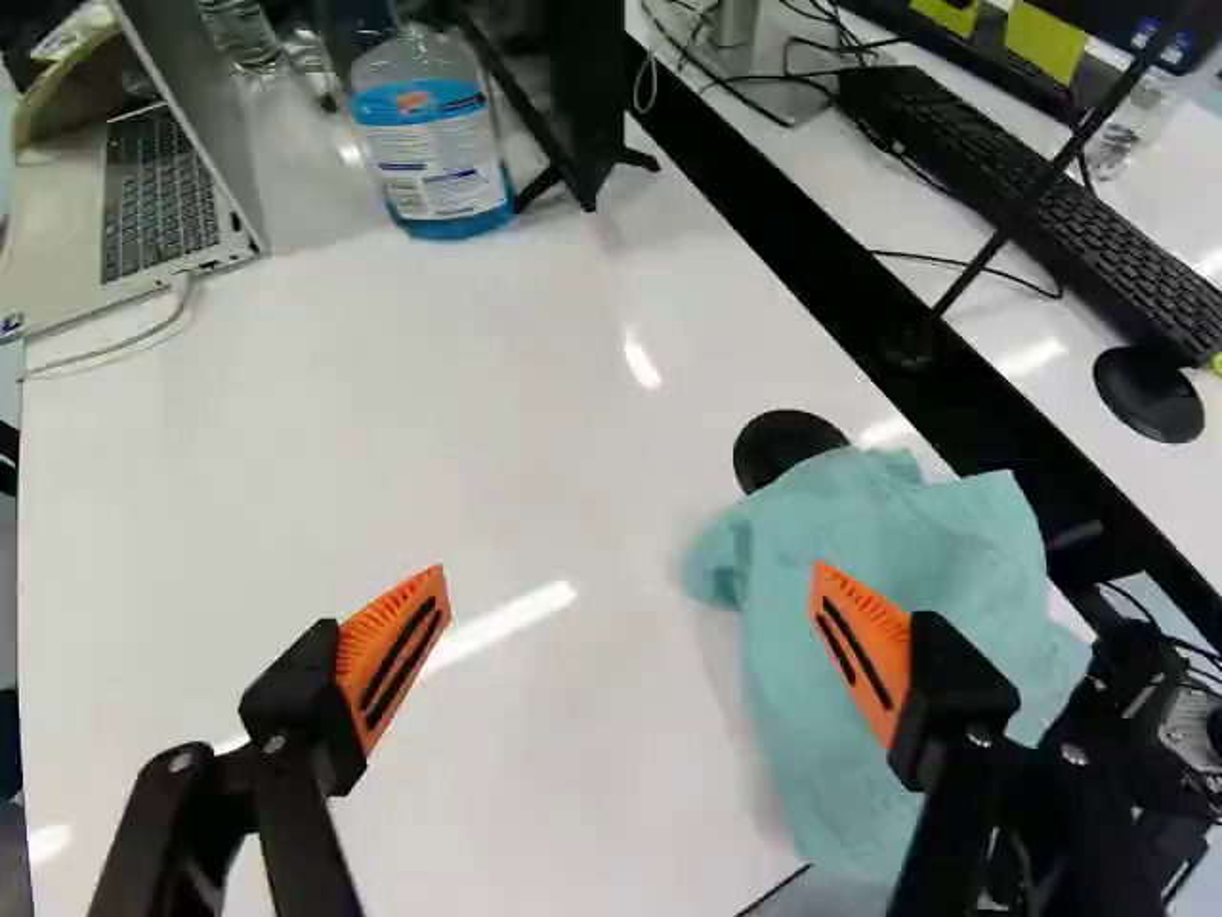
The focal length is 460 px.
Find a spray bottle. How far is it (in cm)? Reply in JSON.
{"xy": [434, 142], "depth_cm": 33.5}
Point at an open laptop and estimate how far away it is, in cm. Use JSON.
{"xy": [172, 193], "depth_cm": 41.3}
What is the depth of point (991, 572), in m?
0.234
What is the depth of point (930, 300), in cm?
37.3
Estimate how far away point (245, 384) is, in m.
0.340
